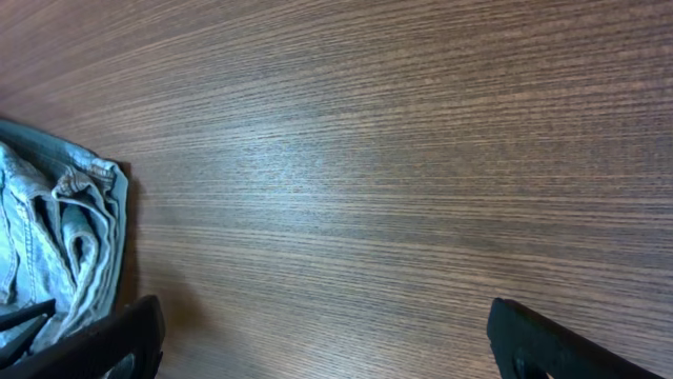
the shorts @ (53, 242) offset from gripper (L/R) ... Left: 230 millimeters
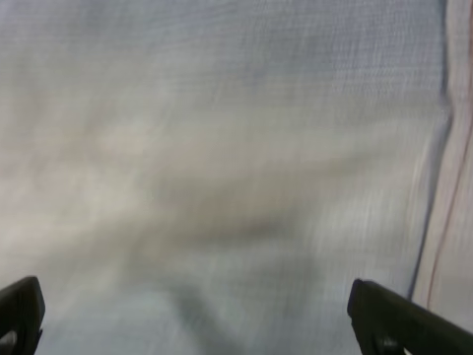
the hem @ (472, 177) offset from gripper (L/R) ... Right: 91 millimeters
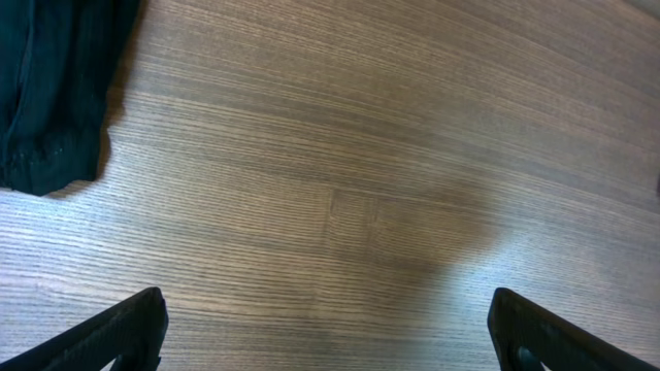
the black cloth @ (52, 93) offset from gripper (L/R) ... Left: 141 millimeters
